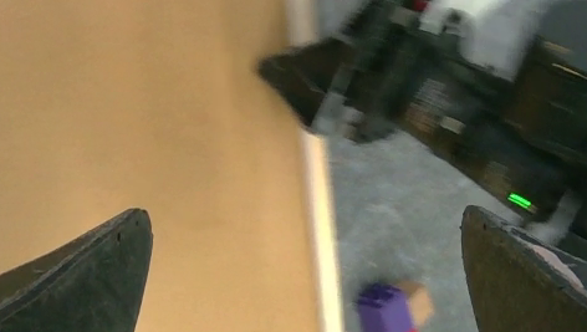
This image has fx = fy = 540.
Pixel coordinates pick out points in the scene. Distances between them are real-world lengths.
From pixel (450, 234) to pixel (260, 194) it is 9.8 inches.
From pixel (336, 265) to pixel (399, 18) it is 8.9 inches.
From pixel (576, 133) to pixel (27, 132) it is 11.1 inches.
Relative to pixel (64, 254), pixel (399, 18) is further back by 7.6 inches.
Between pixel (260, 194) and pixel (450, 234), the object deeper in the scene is pixel (450, 234).
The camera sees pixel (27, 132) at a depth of 11.7 inches.
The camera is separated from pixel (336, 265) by 17.8 inches.
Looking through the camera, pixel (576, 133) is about 9.8 inches away.
